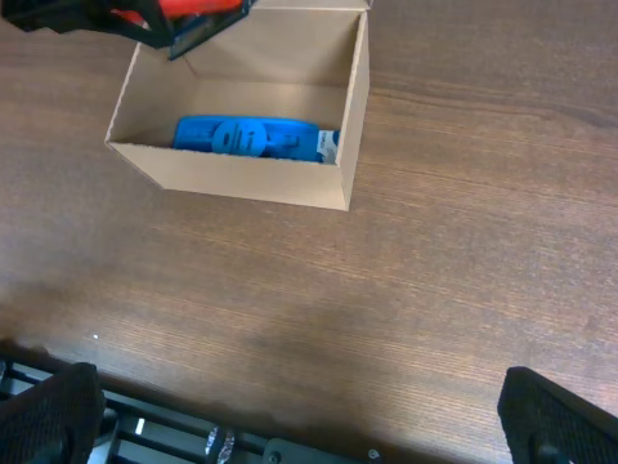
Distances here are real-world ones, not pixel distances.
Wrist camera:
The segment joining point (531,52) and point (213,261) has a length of 369 mm.
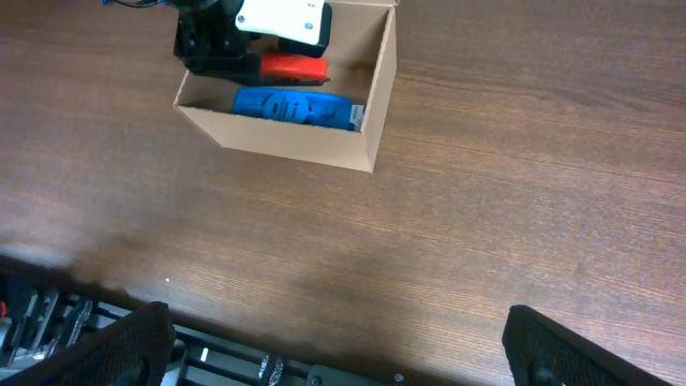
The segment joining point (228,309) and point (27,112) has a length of 436 mm.
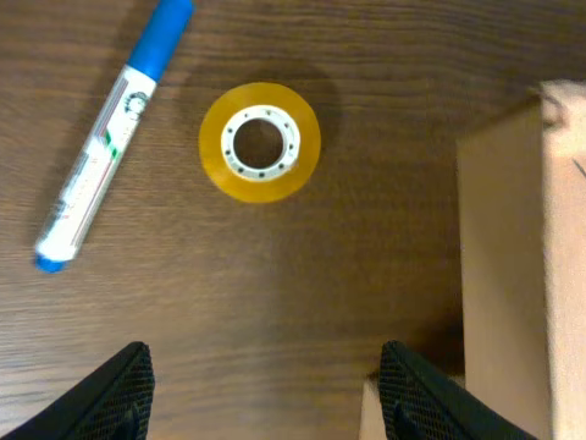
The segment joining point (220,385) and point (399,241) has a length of 128 mm.
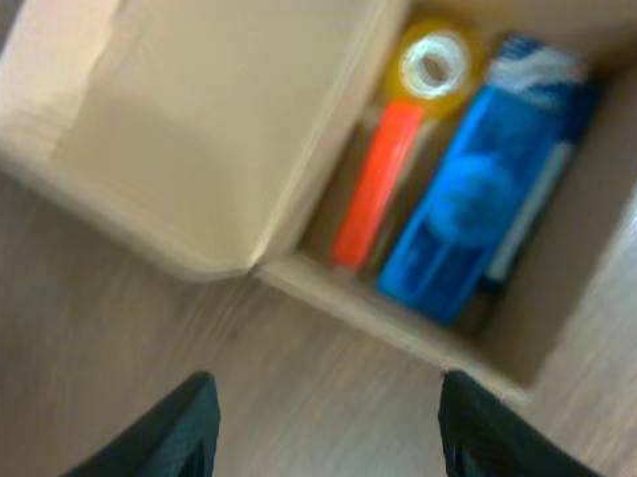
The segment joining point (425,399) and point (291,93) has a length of 214 mm.
